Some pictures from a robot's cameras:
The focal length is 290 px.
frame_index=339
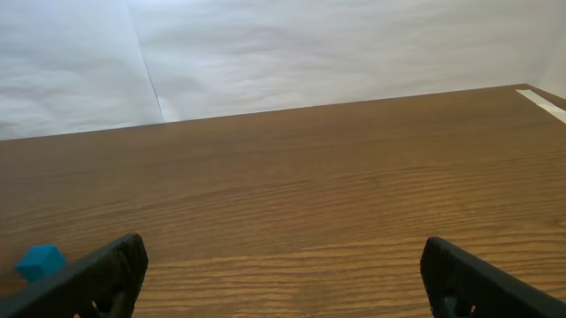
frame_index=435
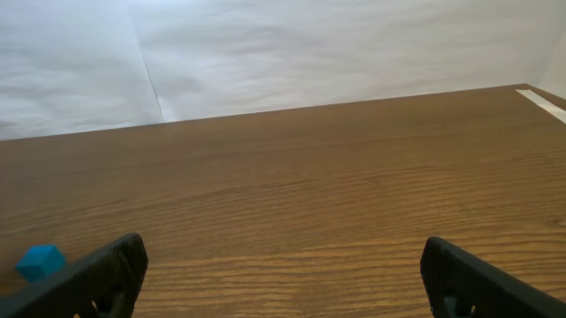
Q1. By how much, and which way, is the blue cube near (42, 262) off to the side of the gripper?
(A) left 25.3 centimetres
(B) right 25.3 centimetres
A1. A

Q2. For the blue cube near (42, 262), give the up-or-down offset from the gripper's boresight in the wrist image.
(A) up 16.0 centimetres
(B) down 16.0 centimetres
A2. B

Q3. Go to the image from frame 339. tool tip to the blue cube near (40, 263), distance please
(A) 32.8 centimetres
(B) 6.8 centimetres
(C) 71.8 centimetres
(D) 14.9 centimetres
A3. A

